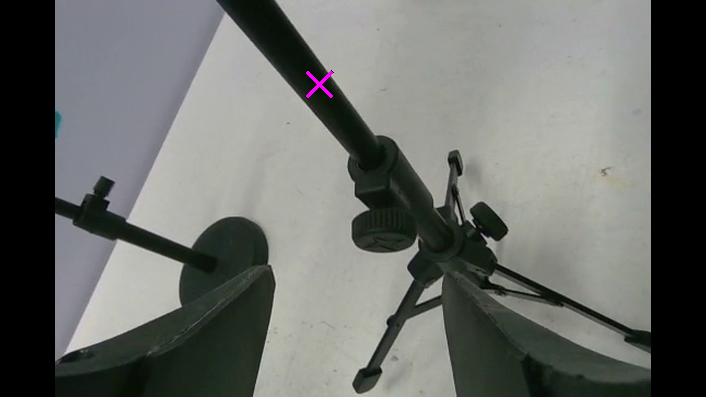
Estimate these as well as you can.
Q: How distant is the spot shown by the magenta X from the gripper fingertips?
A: approximately 3 inches
